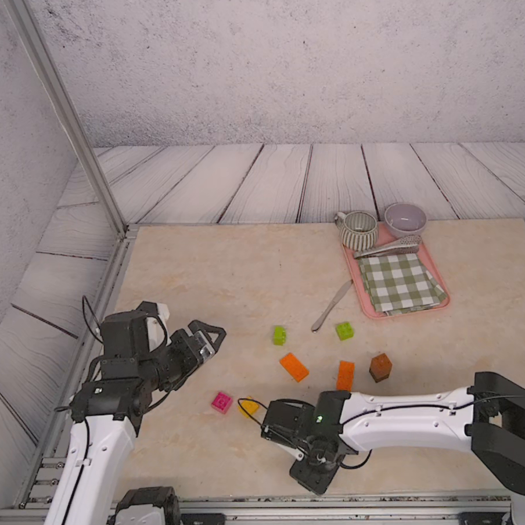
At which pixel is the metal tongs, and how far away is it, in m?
(406, 245), 1.128 m
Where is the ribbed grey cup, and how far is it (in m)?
(359, 230), 1.129 m
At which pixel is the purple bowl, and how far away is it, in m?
(406, 220), 1.204 m
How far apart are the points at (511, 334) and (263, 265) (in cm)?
62.5
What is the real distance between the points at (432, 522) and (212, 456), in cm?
41.5
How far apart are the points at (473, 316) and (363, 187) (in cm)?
43.2
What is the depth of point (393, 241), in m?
1.148
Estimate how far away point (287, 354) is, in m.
0.973
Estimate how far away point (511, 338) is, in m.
1.003
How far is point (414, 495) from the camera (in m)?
0.813
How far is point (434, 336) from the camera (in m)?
1.004
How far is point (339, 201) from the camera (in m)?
1.223
